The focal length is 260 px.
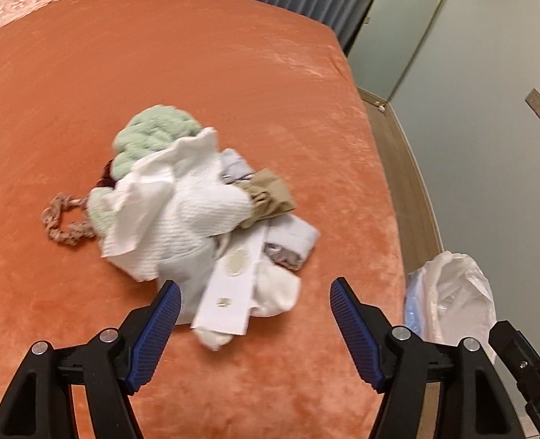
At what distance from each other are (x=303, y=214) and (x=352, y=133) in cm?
27.5

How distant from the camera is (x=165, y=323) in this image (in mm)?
92

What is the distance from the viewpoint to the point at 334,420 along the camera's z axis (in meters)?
0.221

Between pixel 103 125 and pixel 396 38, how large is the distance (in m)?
2.102

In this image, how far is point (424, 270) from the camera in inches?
14.44

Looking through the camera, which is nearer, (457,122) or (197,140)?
(197,140)

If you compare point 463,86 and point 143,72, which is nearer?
point 143,72

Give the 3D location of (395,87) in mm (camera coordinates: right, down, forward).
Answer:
(1060, -1080, 1806)

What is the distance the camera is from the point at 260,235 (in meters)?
0.277

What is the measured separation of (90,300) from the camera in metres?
0.209

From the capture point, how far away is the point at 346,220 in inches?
15.00

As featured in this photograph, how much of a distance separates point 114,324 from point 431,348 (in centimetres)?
25.4

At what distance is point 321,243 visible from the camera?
0.344 m

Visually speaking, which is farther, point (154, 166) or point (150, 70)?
point (150, 70)

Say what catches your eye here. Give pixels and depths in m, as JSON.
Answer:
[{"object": "pale green wad", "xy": [152, 140], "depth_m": 0.241}, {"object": "orange bedspread", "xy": [39, 105], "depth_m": 0.298}, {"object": "tan crumple", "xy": [270, 197], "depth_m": 0.261}]

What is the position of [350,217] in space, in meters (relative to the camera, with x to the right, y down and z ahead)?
(0.123, -0.003, 0.387)

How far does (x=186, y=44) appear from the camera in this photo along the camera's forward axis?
53.4 centimetres

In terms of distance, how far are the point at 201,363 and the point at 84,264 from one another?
0.159 m
